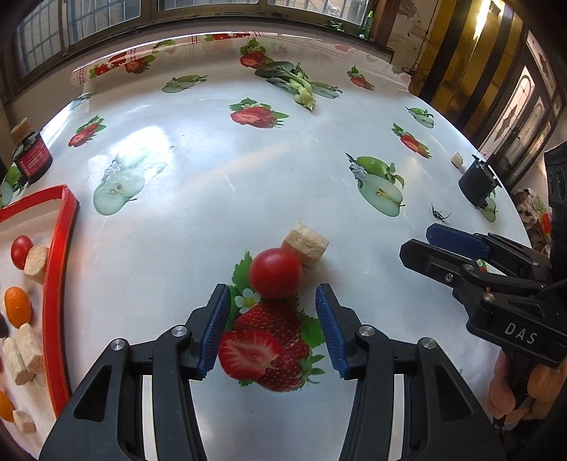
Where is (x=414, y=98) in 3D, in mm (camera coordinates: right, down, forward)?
(403, -382, 434)

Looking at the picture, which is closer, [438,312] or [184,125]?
[438,312]

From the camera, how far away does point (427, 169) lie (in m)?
0.26

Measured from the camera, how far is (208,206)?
0.559 feet

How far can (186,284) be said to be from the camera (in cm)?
13.6

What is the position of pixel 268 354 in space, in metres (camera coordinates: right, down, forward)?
(-0.002, 0.074, 0.120)

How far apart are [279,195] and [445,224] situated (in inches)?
8.07

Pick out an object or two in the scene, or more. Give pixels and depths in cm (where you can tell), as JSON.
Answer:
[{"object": "black cylinder", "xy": [478, 183]}, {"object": "beige cork-like block", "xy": [306, 245], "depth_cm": 13.8}, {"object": "small cork", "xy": [456, 160]}, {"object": "leafy vegetable", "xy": [301, 85], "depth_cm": 28.9}, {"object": "red cherry tomato", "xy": [276, 272], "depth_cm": 12.3}, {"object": "red-rimmed tray", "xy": [53, 284]}]

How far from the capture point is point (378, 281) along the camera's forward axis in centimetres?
15.5

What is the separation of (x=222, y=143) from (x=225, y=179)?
0.06 meters

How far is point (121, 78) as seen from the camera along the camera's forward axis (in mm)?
303

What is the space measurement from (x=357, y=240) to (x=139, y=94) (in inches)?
16.55

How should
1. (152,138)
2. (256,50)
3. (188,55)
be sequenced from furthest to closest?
(256,50)
(188,55)
(152,138)

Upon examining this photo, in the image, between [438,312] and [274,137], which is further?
[274,137]

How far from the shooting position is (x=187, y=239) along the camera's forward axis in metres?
0.15

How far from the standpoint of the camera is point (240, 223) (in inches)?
6.51

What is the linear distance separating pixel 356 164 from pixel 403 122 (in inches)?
9.59

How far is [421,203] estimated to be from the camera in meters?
0.21
